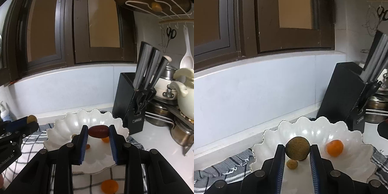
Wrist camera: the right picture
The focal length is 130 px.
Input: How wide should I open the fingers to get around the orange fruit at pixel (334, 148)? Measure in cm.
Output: 4.8cm
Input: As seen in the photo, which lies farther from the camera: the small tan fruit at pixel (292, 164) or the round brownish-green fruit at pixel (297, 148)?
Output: the small tan fruit
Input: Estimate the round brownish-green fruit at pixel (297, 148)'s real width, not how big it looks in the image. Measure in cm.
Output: 2.2cm
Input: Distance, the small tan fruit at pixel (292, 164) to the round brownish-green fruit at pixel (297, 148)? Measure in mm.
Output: 215mm
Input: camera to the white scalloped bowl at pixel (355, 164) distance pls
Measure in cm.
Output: 29.4cm
